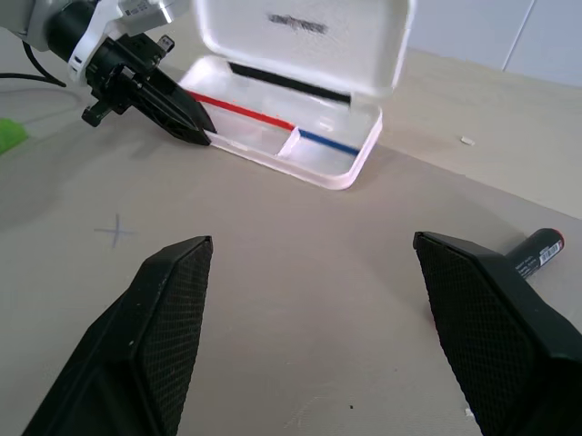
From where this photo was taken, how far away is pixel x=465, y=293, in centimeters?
7.5
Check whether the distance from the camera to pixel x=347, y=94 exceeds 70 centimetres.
no
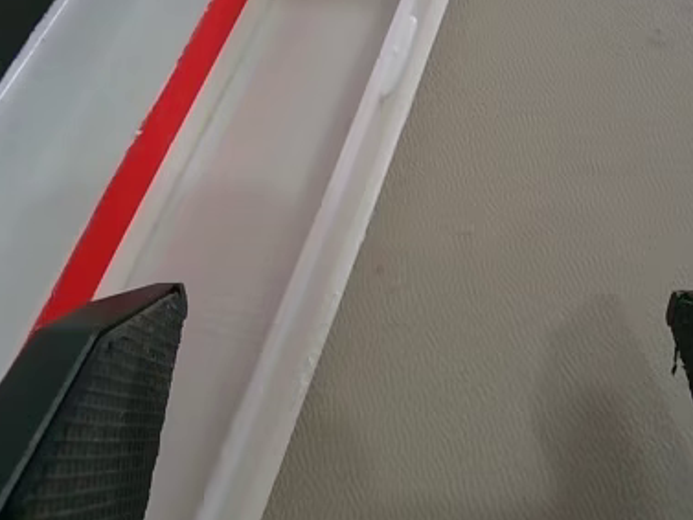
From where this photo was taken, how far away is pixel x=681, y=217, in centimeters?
12.3
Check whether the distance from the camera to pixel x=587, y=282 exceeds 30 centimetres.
no
